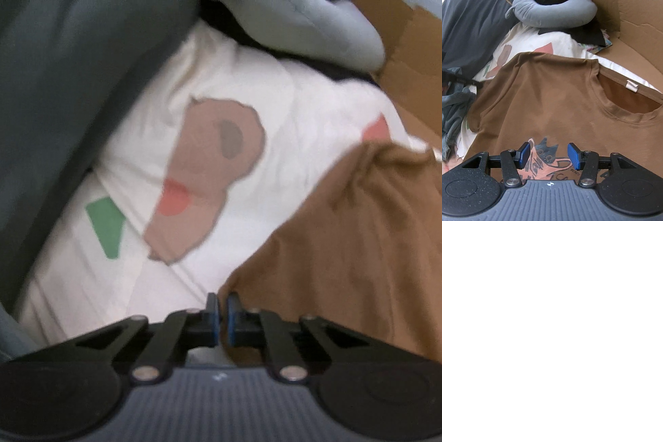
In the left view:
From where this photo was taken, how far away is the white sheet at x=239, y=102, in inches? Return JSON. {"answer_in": 8.1}
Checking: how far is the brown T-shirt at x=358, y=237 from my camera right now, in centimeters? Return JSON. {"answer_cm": 18.9}
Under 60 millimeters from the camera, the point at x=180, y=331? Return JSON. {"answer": false}
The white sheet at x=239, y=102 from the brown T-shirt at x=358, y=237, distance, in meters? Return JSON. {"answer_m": 0.156}
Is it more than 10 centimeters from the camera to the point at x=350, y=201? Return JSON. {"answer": true}
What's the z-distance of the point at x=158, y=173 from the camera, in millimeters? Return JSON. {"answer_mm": 208}
